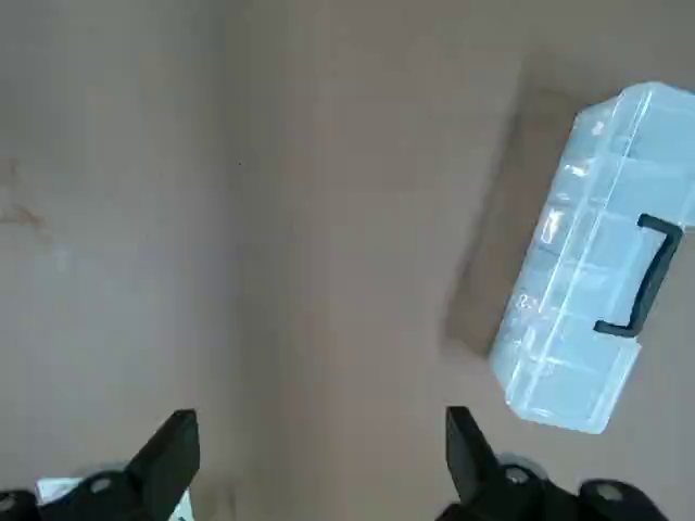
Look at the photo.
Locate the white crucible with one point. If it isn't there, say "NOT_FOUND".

NOT_FOUND

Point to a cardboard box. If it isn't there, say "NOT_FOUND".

NOT_FOUND

Teleop check — nudging the hand 100 mm forward, would it still be short of the box at pixel (601, 255)? If it isn't there, say "NOT_FOUND".

yes

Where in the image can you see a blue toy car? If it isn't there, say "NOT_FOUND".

NOT_FOUND

